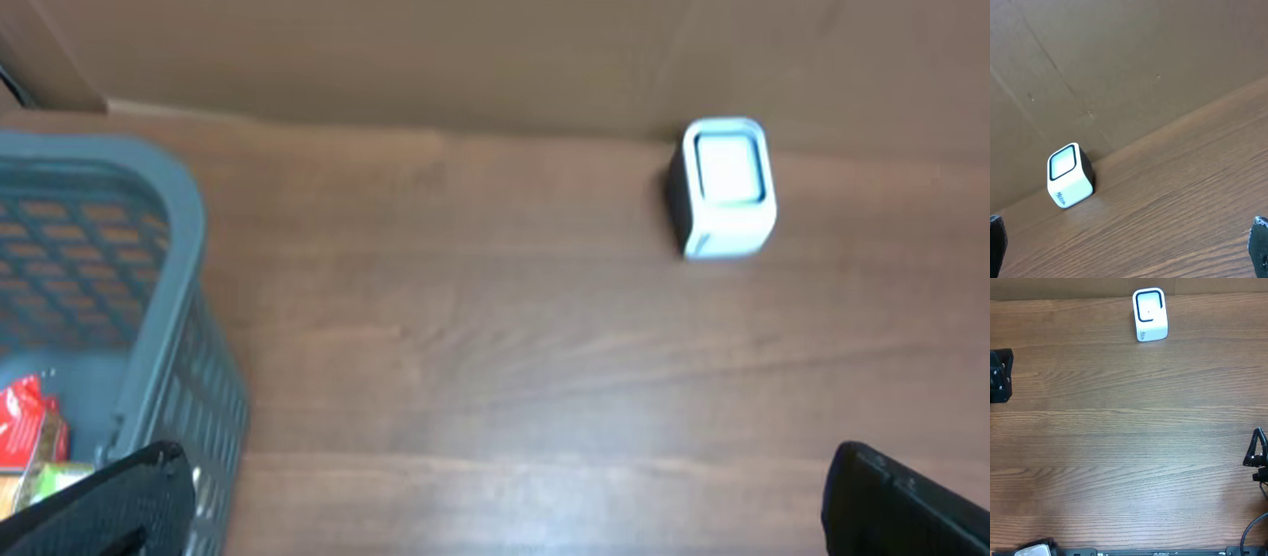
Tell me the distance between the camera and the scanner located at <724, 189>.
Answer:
60.9 cm
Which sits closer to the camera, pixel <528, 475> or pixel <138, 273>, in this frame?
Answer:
pixel <138, 273>
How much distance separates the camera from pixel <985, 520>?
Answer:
6.9 cm
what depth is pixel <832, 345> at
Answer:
61.9 cm
